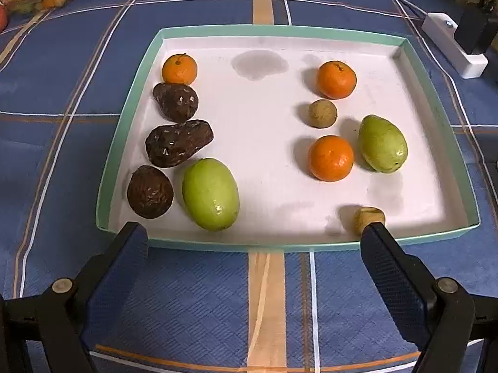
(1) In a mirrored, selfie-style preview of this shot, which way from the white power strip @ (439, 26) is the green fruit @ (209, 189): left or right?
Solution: Right
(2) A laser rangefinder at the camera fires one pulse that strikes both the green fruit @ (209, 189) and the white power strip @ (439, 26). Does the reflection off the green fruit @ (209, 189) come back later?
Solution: No
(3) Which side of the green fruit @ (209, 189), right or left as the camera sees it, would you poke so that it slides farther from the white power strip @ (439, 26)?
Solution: Right
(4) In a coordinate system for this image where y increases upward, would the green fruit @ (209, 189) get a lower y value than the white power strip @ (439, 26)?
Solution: Yes
